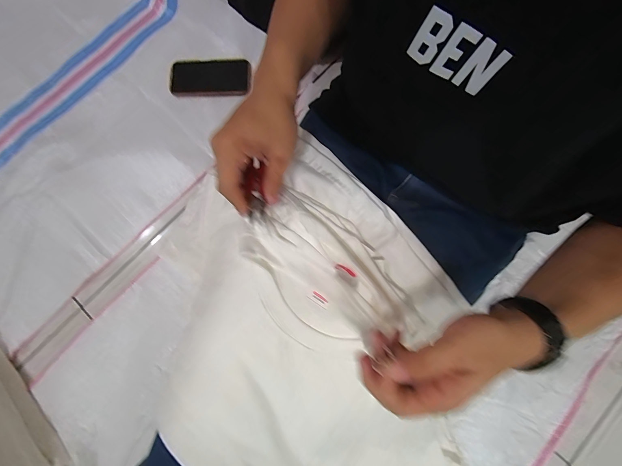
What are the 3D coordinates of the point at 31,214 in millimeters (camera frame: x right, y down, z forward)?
(-534, -34, 536)

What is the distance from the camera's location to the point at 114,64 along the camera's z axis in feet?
2.011

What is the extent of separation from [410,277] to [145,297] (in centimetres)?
47.0

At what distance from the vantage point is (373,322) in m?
0.319

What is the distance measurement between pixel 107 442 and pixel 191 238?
1.201 feet

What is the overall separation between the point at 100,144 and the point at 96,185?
0.087m

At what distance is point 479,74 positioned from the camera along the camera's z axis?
0.729ft

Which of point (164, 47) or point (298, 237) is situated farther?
point (164, 47)

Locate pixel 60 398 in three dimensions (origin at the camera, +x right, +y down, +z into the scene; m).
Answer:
(-0.426, 0.283, 0.477)

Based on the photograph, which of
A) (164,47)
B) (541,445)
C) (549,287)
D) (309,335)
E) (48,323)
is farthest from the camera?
(164,47)

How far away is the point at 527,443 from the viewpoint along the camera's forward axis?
467 mm

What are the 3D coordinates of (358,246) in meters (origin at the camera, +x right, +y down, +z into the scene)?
(0.056, 0.016, 0.331)

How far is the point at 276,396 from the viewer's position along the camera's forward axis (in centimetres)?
34.5

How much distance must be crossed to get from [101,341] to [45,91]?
54.3 centimetres

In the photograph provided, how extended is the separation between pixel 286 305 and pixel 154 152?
44.4 cm

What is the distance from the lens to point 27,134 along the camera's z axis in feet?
1.892

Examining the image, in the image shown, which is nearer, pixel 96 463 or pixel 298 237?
pixel 298 237

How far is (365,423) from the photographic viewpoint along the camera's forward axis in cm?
39.0

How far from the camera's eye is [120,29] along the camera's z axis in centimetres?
62.2

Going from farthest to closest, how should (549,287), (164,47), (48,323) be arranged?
(164,47) > (48,323) > (549,287)

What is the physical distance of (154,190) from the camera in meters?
0.557

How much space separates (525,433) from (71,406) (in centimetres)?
77.4

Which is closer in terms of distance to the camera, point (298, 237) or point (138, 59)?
point (298, 237)
